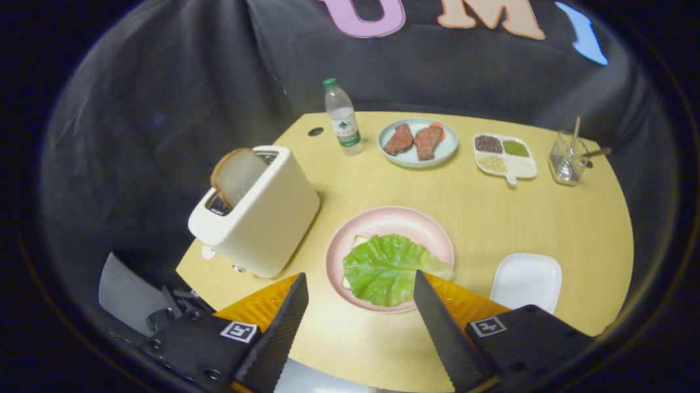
Figure out whether the surface at [309, 263] or the toaster seen at [256, 211] is nearer the camera.
Answer:
the toaster seen at [256, 211]
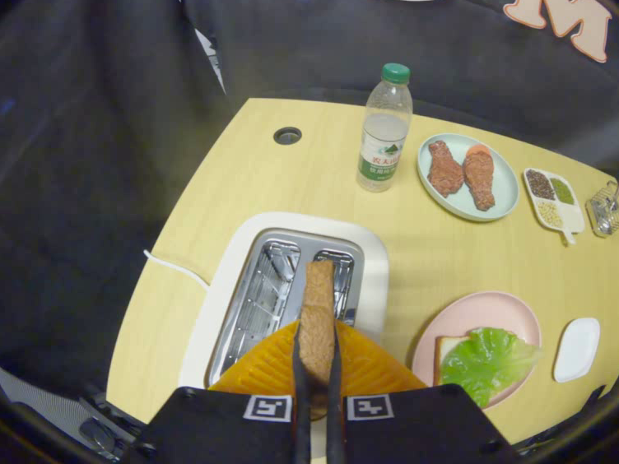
Figure out whether the pale green plate seen at [504, 199] or the white toaster seen at [232, 273] is nearer the camera.
Answer:
the white toaster
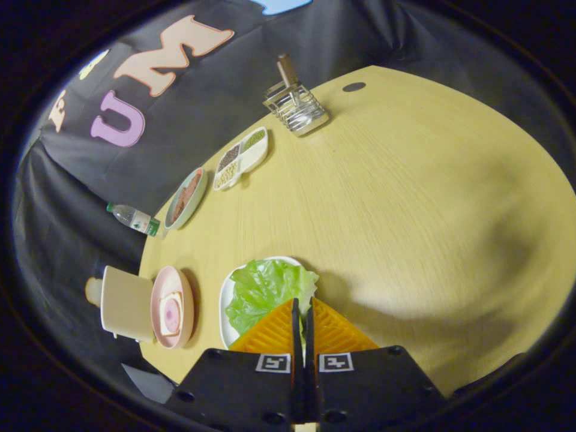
Figure out whether the pink plate seen at [171, 287] or the leafy greens seen at [264, 287] is nearer the camera.
Answer:
the leafy greens
